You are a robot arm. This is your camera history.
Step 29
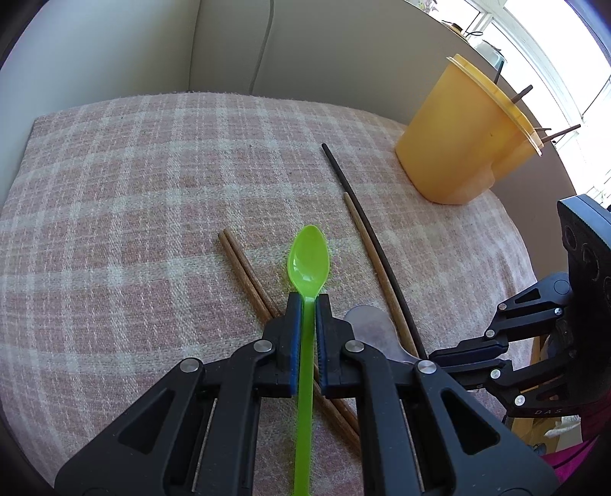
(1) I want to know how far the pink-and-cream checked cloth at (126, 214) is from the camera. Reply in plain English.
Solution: About 10.8 cm.
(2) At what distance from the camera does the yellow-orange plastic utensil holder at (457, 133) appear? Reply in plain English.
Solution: Roughly 15.5 cm.
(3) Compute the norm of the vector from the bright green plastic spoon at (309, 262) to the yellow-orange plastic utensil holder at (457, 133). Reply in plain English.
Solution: Around 16.7 cm.
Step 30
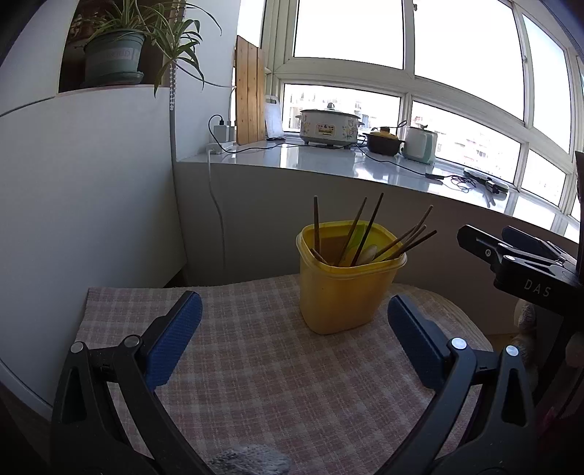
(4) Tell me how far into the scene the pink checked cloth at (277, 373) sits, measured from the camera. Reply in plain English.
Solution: Close to 25.2 cm.
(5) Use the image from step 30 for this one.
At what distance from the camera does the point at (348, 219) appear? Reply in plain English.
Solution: About 45.8 cm.
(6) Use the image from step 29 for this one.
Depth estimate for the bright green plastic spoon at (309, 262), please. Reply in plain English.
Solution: It's 12.1 cm away.
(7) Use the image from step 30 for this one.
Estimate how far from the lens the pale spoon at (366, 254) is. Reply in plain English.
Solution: Maybe 32.6 cm.
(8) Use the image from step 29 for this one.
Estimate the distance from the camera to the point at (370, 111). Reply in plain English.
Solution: Depth: 35.3 cm.
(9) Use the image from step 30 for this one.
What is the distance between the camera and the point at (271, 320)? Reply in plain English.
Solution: Looks like 33.4 cm.
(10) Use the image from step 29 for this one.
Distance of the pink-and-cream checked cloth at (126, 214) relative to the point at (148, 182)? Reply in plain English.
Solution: My estimate is 2.6 cm.
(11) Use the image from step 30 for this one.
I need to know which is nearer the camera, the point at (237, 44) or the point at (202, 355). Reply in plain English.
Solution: Looks like the point at (202, 355).
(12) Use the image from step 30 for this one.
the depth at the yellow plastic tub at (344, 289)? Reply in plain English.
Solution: It's roughly 25.7 cm from the lens.
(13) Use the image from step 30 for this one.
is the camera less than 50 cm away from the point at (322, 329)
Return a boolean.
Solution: true
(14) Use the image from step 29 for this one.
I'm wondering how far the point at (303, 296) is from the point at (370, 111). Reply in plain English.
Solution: roughly 36.5 cm
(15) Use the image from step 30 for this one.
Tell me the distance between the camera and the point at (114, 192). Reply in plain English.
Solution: 34.3 cm from the camera.
